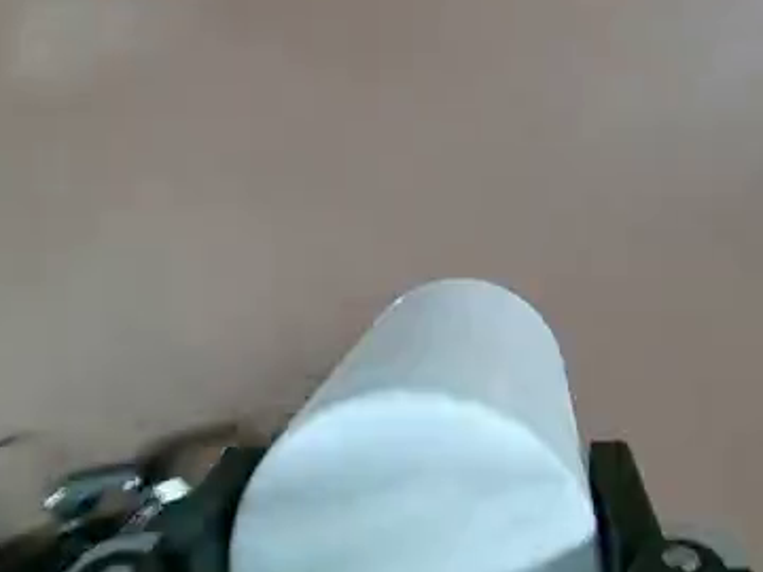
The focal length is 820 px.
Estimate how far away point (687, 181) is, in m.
0.502
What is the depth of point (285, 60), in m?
0.527
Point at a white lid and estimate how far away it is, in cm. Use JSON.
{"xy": [422, 505], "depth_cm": 11.8}
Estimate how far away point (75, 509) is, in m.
0.493
